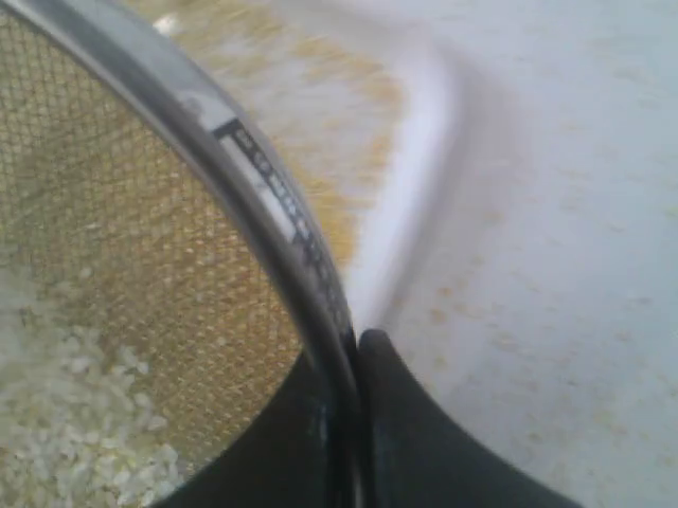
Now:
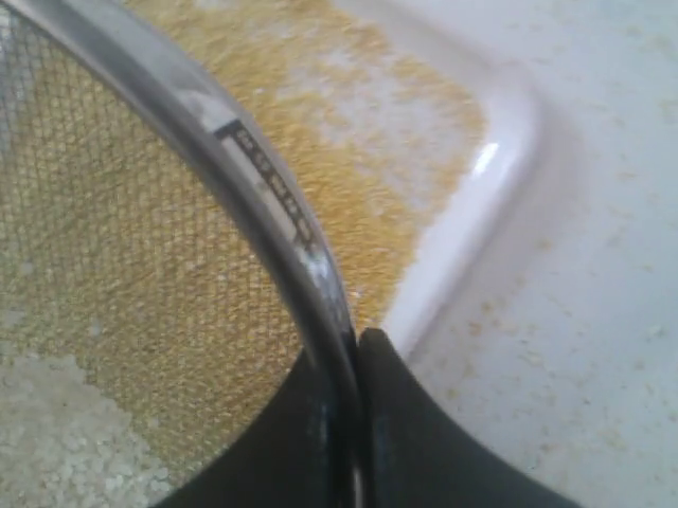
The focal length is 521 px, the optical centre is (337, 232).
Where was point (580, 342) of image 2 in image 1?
[553, 318]
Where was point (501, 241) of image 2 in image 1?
[447, 219]
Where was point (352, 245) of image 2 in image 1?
hidden
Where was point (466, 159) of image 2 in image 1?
[390, 134]
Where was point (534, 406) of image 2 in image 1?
[514, 395]
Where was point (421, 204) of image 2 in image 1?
[348, 191]
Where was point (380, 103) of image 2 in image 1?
[287, 88]
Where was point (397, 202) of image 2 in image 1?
[322, 193]
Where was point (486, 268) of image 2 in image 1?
[436, 250]
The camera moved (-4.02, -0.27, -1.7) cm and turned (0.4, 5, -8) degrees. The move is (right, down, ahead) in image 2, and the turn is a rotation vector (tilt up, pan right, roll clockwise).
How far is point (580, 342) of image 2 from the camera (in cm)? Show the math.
Match in image 1: (553, 318)
Lens distortion: small
Corrected for the turn = (553, 318) rotated by (-0.4, -5, 8) degrees = (488, 344)
Parallax in x = 488 - 580 = -92 px
Pixels from centre = 488 - 337 = 151 px
Depth = (focal length × move right - pixels from centre × move ahead) / parallax = (521 × (-4.02) - 151 × (-1.7)) / (-92) = (-2094.42 - (-256.7)) / (-92) = -1837.72 / (-92) = 20.0 cm
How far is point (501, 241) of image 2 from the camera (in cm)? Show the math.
Match in image 1: (447, 219)
Lens distortion: small
Corrected for the turn = (447, 219) rotated by (-0.4, -5, 8) degrees = (401, 235)
Parallax in x = 401 - 501 = -100 px
Pixels from centre = 401 - 337 = 64 px
Depth = (focal length × move right - pixels from centre × move ahead) / parallax = (521 × (-4.02) - 64 × (-1.7)) / (-100) = (-2094.42 - (-108.8)) / (-100) = -1985.62 / (-100) = 19.9 cm
